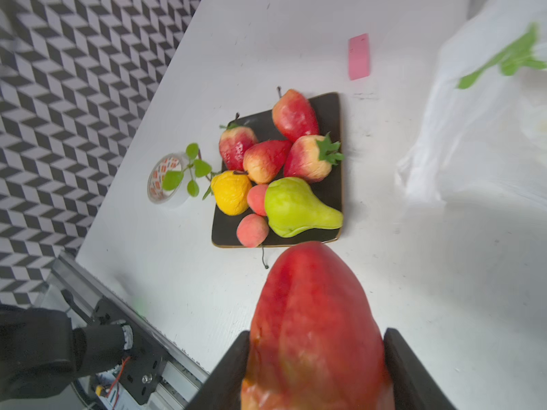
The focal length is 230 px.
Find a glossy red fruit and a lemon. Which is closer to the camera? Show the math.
Glossy red fruit: at (317, 352), depth ≈ 7.1 cm
Lemon: at (231, 185), depth ≈ 31.5 cm
Compare the depths: 7.1 < 31.5
Answer: glossy red fruit
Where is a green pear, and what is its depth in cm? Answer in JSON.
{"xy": [297, 212], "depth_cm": 24.9}
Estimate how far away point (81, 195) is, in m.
0.53
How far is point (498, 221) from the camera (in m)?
0.23
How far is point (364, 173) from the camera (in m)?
0.29
